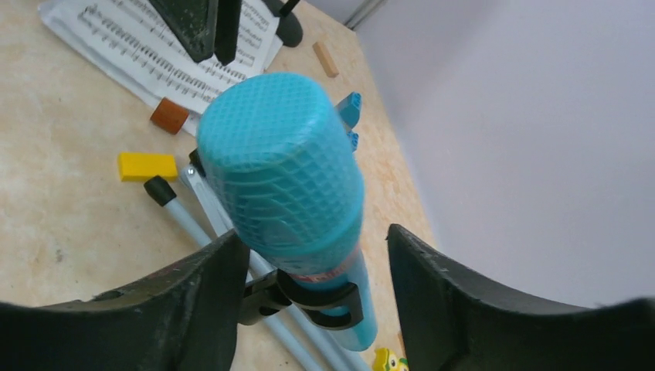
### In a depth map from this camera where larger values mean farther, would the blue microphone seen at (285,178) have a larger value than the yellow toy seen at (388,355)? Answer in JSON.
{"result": "no"}

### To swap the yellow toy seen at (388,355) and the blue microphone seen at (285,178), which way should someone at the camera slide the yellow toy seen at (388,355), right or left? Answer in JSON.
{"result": "left"}

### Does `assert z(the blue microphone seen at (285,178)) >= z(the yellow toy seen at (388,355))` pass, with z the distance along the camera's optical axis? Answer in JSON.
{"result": "no"}

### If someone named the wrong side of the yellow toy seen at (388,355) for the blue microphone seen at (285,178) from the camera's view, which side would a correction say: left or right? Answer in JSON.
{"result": "left"}

